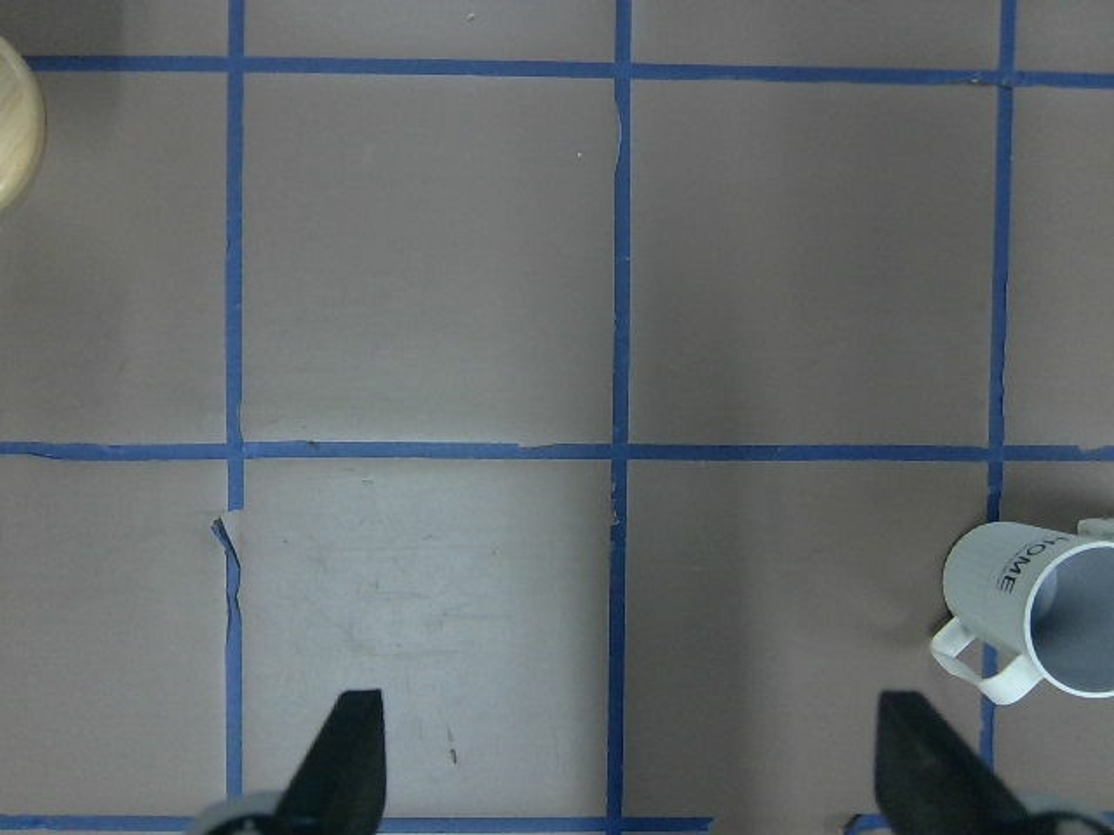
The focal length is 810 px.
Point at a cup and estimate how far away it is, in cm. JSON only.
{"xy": [1027, 590], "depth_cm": 42.4}
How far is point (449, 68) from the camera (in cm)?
50.1
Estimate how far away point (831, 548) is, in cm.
51.5
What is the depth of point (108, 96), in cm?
49.7
